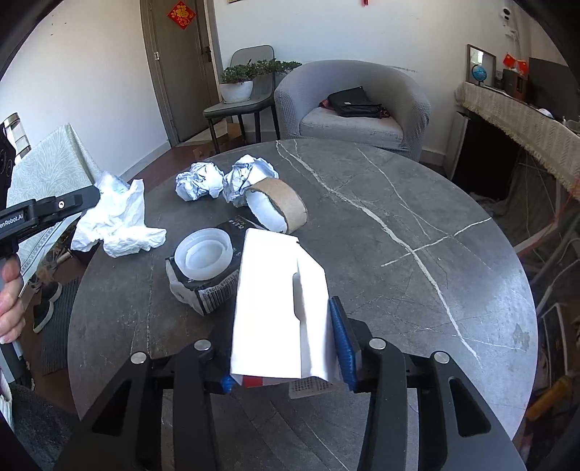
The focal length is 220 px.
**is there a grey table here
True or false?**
true

